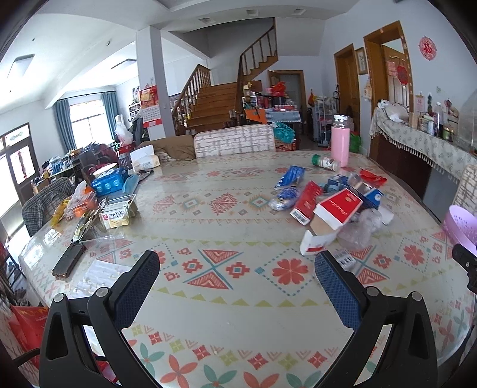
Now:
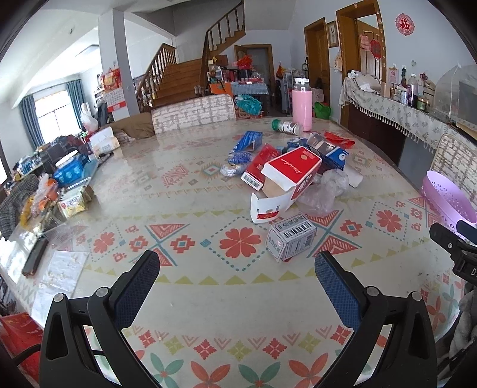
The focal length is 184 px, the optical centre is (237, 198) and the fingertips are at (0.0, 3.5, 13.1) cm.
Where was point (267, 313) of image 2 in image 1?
[313, 331]
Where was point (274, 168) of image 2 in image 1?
[325, 209]
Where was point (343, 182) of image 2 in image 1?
[377, 221]
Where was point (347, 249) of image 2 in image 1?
[378, 280]
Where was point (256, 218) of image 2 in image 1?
[306, 251]
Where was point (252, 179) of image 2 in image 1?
[300, 215]
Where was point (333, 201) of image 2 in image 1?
[368, 237]
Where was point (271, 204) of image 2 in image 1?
[321, 240]
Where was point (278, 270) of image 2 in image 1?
[322, 296]
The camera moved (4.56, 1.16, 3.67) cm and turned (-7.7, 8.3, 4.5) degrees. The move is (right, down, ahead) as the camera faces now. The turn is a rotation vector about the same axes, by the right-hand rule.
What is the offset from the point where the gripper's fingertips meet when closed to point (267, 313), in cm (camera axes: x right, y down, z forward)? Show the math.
Match in image 1: (313, 331)
Lens distortion: too large to triangulate
Estimated depth ~ 16.1 cm
Right of the camera ~ 3.1 cm
Down from the camera ~ 11.8 cm
Offset = (right, down, depth) - fingertips = (3.1, 11.8, 16.1) - (0.0, 3.5, 13.1) = (3.1, 8.3, 3.0) cm
Would the fingertips close on that exact spot? no
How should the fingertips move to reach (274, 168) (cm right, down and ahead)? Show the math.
Match in image 1: (325, 209)
Lens distortion: too large to triangulate
Estimated depth ~ 23.7 cm
Right of the camera = (x - centre x) * depth / focal length = (274 - 237) * 23.7 / 184 = 4.8 cm
Down from the camera = (y - centre y) * depth / focal length = (168 - 198) * 23.7 / 184 = -3.9 cm
Offset = (right, down, depth) - fingertips = (4.8, -3.9, 23.7) - (0.0, 3.5, 13.1) = (4.8, -7.4, 10.6) cm
Would the fingertips close on that exact spot? no
